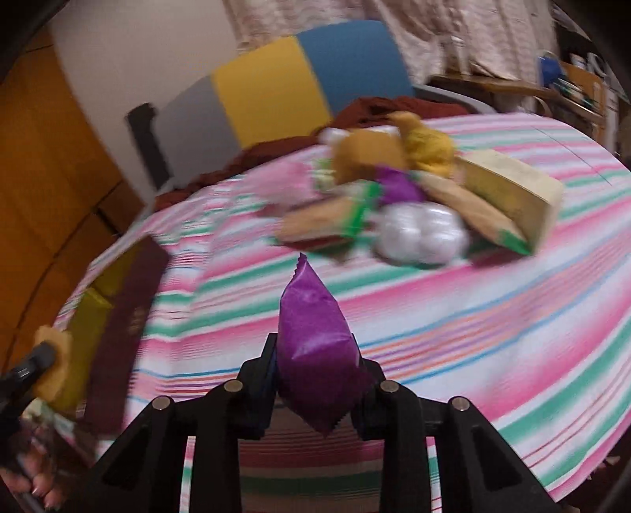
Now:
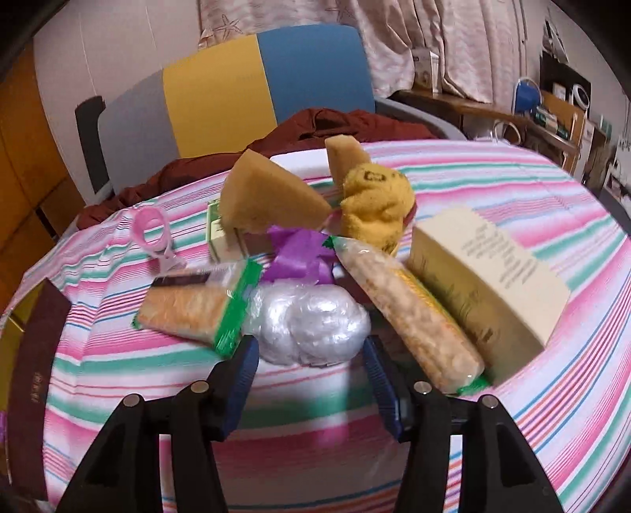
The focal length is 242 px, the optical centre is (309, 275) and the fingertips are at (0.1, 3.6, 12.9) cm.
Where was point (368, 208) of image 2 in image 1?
[428, 155]
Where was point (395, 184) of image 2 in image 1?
[444, 139]
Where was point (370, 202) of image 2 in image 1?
[430, 149]
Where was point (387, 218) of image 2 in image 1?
[442, 160]
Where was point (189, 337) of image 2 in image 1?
[319, 238]
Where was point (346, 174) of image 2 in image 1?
[411, 137]
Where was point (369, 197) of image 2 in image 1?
[430, 146]
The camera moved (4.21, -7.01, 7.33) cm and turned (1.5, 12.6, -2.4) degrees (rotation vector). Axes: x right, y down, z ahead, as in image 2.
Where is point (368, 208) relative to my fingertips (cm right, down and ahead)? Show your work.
Match in image 1: (428, 155)
Lens distortion: too large to triangulate
Depth by eye ≈ 15.1 cm
Right of the camera ≈ 3.9 cm
Down from the camera ≈ -4.4 cm
From the fingertips = (right, down, depth) - fingertips = (3.9, -4.4, 15.1) - (0.1, 3.6, 12.9) = (3.8, -8.0, 2.2) cm
Is that point where the fingertips would close? no
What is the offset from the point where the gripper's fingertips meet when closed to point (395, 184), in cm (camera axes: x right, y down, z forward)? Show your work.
Match in image 1: (444, 139)
Lens distortion: too large to triangulate
Depth by eye ≈ 15.2 cm
Right of the camera ≈ 5.9 cm
Down from the camera ≈ -6.3 cm
From the fingertips = (right, down, depth) - fingertips = (5.9, -6.3, 15.2) - (0.1, 3.6, 12.9) = (5.8, -9.9, 2.3) cm
Is that point where the fingertips would close? no
